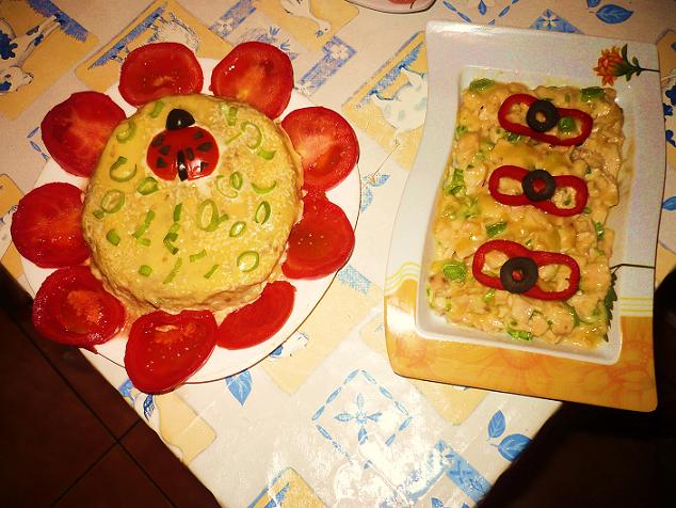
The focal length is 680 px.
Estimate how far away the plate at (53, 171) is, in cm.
51.2
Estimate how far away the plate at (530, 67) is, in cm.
49.1
